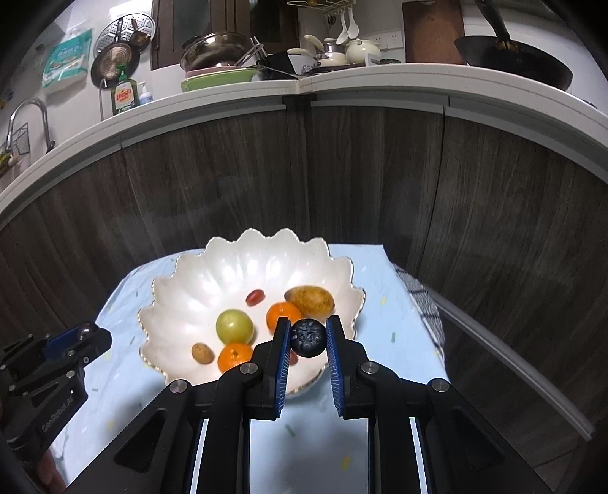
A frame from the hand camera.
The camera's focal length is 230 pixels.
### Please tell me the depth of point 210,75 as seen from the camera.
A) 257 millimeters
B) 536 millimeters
B) 536 millimeters

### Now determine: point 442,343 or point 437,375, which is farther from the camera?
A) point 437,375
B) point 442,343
B) point 442,343

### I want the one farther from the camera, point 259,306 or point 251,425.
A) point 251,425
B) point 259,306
B) point 259,306

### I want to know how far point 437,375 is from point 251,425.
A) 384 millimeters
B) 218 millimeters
B) 218 millimeters

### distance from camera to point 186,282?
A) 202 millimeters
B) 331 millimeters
B) 331 millimeters

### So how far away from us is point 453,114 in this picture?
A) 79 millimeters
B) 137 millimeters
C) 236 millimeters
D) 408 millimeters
C) 236 millimeters

